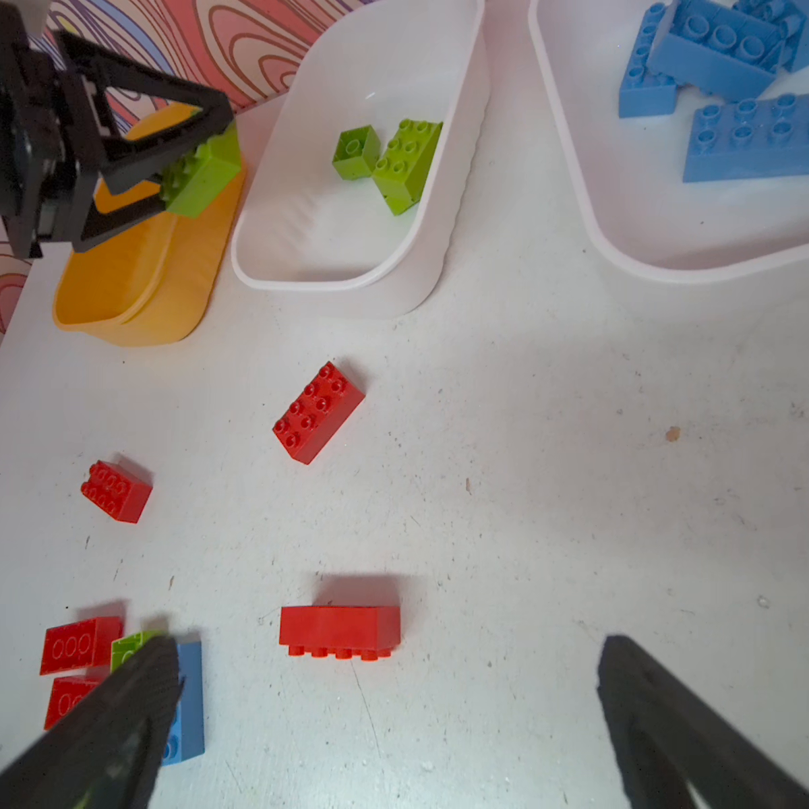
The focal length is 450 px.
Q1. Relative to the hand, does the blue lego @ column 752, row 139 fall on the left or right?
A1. right

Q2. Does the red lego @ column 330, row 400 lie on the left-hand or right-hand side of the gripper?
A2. left

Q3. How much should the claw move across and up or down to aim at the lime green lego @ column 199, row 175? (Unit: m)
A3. left by 0.101 and up by 0.079

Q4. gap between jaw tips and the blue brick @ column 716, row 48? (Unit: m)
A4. 0.335

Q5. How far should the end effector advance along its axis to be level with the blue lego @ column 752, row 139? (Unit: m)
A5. 0.208

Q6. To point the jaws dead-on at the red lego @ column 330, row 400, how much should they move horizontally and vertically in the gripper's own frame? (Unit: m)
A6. left by 0.034 and down by 0.053

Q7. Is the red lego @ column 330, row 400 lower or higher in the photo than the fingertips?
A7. higher

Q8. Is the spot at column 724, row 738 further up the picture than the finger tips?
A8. no

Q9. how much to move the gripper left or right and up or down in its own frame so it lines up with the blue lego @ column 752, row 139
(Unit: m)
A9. right by 0.198 and up by 0.096

